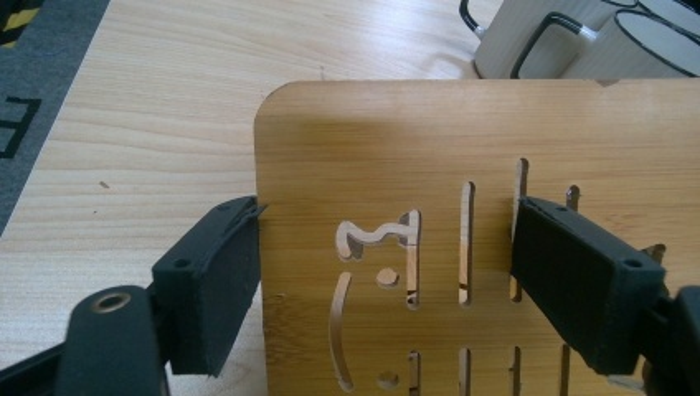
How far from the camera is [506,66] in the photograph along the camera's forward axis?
0.304 meters

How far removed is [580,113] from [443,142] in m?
0.036

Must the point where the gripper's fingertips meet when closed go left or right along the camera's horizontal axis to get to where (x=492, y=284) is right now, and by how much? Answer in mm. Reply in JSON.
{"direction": "right", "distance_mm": 28}

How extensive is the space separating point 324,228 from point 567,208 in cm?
5.7

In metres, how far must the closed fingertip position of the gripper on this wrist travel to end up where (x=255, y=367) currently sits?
0.085

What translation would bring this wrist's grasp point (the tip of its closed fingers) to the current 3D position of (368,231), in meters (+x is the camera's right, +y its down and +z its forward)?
(-0.005, 0.001, -0.023)

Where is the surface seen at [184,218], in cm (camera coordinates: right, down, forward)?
(-8.1, 1.0, 17.4)

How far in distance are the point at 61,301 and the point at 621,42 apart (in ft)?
1.088

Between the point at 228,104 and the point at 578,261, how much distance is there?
0.211 m

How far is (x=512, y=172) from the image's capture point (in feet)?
0.299

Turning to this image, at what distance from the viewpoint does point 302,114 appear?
3.45 inches

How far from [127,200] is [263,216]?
0.119 m

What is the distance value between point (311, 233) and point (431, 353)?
0.046 metres

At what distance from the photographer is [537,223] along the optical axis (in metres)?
0.082

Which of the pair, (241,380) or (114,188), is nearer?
(241,380)

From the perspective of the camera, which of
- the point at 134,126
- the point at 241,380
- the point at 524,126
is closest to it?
the point at 524,126

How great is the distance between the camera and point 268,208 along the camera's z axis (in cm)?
8.9

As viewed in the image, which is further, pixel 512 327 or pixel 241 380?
pixel 241 380

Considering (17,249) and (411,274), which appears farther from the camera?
(17,249)

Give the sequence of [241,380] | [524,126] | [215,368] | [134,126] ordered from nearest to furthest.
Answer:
[215,368]
[524,126]
[241,380]
[134,126]

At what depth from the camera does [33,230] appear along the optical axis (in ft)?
0.499

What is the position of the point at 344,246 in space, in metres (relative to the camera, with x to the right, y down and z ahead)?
(-0.002, 0.012, 0.091)

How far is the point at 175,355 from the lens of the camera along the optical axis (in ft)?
0.211

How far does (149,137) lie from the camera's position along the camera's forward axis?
0.642 feet

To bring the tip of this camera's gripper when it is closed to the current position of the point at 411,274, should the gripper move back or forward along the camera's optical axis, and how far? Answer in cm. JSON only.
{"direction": "back", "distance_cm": 2.1}

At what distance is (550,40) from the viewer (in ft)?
0.868

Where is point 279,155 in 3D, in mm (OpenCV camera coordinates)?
(-17, -10, 88)
